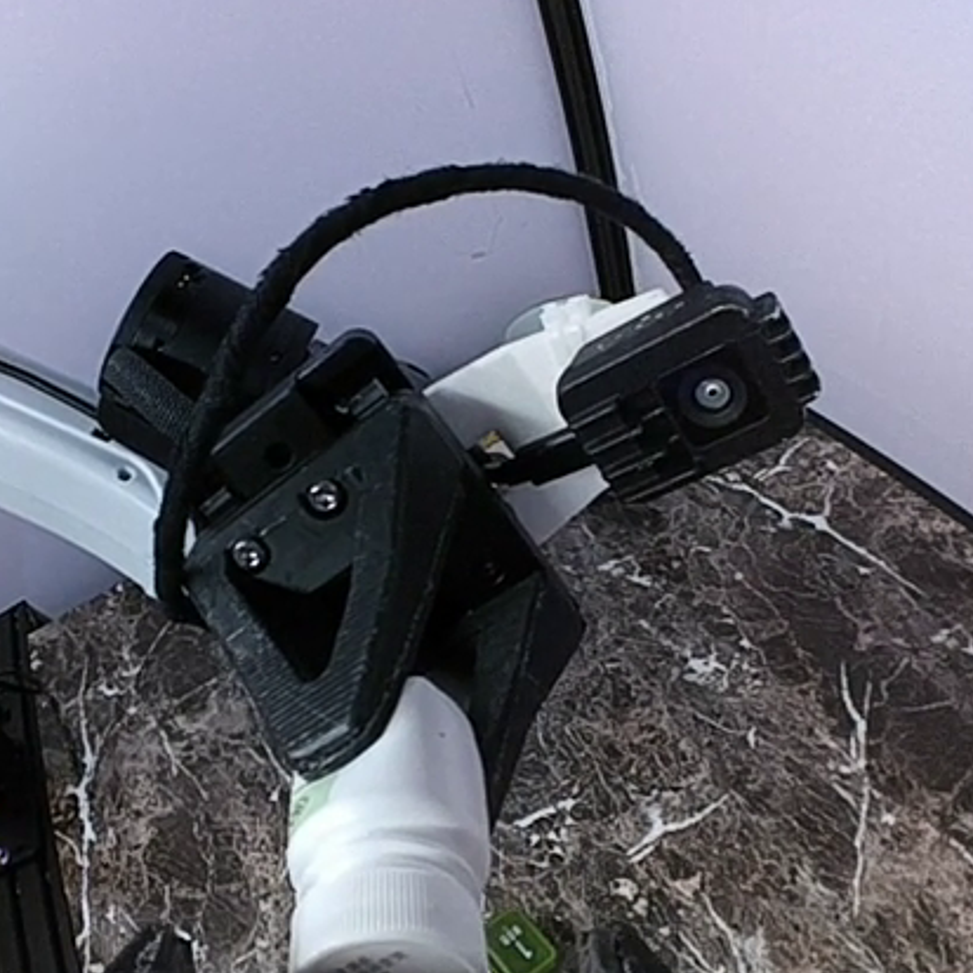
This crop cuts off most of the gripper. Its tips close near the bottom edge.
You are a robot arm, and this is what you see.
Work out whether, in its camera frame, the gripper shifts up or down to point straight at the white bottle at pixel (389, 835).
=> up
